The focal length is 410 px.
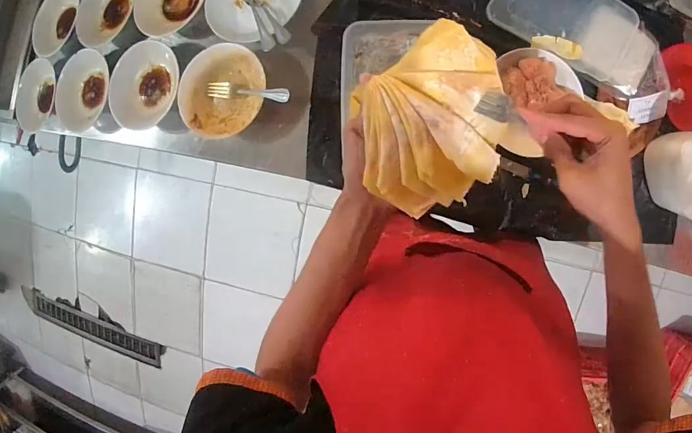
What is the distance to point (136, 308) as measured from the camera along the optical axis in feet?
5.659

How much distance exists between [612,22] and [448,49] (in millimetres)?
443

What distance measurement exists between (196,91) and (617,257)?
0.662 meters

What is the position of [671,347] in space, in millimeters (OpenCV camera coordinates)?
(1544, 624, 1425)

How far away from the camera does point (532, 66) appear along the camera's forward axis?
1.772ft

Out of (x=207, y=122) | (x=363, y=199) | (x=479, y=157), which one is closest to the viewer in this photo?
(x=479, y=157)

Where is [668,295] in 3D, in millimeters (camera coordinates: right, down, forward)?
(1487, 352, 1442)

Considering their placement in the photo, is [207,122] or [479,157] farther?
[207,122]

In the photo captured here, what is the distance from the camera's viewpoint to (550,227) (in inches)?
24.77

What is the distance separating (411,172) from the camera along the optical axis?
33.4 centimetres

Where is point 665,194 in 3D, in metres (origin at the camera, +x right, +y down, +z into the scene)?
(0.540, -0.050, 0.543)

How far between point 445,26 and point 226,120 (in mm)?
443

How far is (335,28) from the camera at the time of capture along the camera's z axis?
615mm

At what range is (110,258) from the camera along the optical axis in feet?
5.624

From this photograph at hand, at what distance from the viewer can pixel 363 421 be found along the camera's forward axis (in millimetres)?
258

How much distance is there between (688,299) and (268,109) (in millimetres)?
1979

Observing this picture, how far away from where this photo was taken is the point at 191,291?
168.3 cm

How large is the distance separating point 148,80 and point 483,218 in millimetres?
675

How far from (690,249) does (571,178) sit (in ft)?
1.894

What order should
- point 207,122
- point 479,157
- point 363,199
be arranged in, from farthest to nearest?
point 207,122 > point 363,199 > point 479,157

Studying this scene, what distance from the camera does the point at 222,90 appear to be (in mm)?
640

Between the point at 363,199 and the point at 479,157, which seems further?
the point at 363,199
